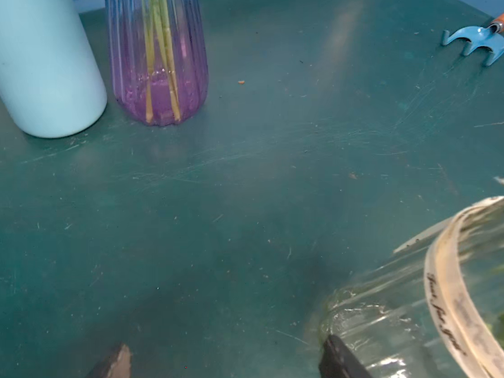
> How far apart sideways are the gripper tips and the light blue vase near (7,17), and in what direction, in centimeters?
Just about 15.9 cm to the left.
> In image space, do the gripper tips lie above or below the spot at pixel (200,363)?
In the camera image, the gripper tips are above the spot at pixel (200,363).
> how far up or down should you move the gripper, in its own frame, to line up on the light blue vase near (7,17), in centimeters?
Move the gripper 7.9 cm up.
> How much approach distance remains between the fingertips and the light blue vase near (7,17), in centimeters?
18.2 cm in the pointing direction.
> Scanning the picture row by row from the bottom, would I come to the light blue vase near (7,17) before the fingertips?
No.
